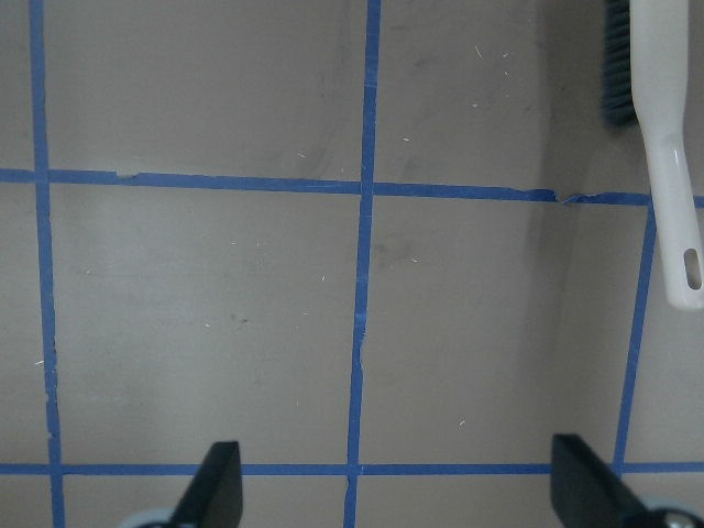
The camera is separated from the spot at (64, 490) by 16.6 inches.
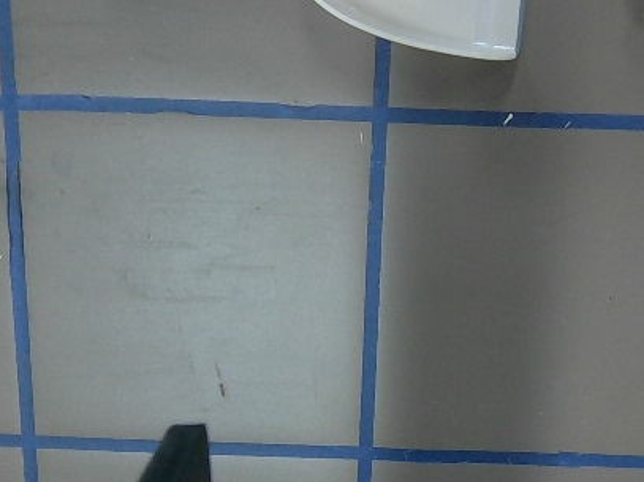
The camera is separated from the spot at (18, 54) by 19.0 inches.
